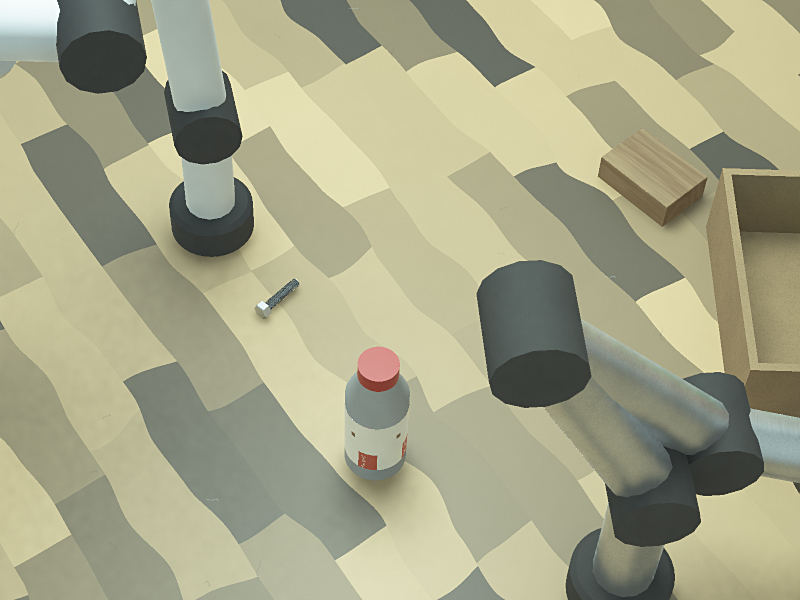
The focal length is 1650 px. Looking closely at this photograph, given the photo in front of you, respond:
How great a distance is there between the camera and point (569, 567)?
1.174 m

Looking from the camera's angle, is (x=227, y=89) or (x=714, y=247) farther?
(x=714, y=247)

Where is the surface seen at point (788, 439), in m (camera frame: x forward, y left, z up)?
(1.086, -0.256, -0.092)

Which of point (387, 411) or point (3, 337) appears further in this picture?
point (3, 337)

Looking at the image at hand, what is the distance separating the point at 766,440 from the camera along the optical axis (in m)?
1.082

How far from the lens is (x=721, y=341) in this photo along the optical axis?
1.329m

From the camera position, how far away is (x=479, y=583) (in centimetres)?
119.5

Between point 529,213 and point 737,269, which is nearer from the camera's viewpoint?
point 737,269

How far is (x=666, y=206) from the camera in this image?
1383mm

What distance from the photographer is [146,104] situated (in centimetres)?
147.0

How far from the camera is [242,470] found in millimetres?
1245

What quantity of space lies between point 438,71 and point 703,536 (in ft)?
1.684

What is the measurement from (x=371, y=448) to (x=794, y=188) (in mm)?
425

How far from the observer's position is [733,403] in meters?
1.082

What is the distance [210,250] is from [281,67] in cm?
23.0

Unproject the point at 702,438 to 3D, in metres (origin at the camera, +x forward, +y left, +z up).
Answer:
(1.051, -0.193, -0.088)

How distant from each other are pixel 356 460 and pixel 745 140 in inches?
19.30

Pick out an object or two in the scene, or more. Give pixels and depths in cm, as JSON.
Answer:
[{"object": "bolt", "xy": [275, 299], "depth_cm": 133.2}]
